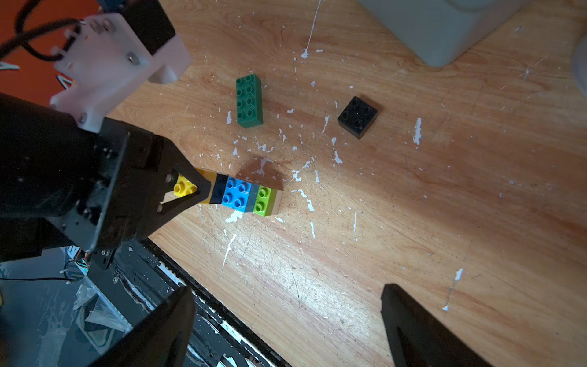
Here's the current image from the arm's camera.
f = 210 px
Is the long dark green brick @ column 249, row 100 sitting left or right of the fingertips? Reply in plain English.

That's left.

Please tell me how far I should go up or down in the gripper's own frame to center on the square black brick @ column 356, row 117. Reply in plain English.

Move 42 mm up.

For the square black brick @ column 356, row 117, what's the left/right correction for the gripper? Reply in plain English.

It comes to 76 mm to the right.

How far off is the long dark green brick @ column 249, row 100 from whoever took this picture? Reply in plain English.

About 285 mm.

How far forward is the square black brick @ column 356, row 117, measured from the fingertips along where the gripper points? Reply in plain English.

Around 175 mm to go.

